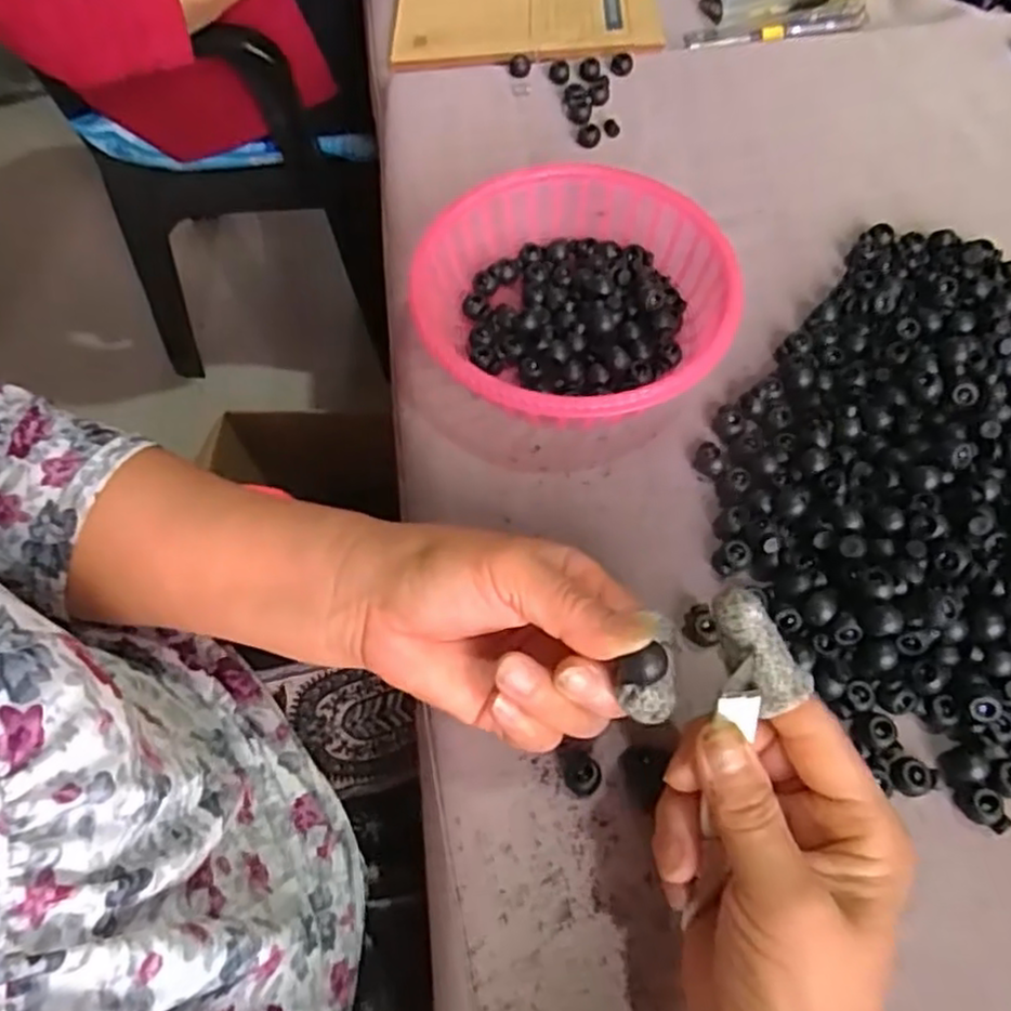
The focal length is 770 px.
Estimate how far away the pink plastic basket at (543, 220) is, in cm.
42.4
